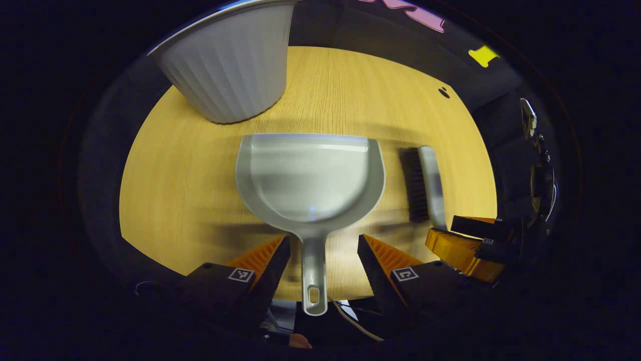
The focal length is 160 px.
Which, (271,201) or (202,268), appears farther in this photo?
(271,201)

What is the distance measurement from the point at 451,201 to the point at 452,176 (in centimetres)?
5.0

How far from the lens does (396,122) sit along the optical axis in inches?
8.46

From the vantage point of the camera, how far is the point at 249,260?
90 mm

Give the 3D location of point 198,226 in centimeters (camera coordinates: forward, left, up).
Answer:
(16.3, 16.4, -6.6)

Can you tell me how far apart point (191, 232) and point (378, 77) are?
43.4 centimetres

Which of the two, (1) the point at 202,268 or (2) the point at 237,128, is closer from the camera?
(1) the point at 202,268

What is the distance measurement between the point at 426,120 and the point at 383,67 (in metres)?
0.168

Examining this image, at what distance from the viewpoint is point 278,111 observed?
0.200 metres

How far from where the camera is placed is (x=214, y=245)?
16.1 centimetres

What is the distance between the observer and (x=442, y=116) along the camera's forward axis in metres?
0.233

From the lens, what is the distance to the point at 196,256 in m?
0.154

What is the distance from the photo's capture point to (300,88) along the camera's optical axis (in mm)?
210

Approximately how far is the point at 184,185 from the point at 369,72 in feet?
1.274

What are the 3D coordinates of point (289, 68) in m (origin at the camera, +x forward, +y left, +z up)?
(0.217, 0.055, 0.236)

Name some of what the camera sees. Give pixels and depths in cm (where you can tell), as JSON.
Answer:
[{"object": "garbage bin", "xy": [230, 64]}, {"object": "dustpan", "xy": [310, 180]}, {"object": "table", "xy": [190, 176], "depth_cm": 17.3}]

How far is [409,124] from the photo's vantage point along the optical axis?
21.7 centimetres

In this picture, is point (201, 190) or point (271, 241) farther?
point (201, 190)
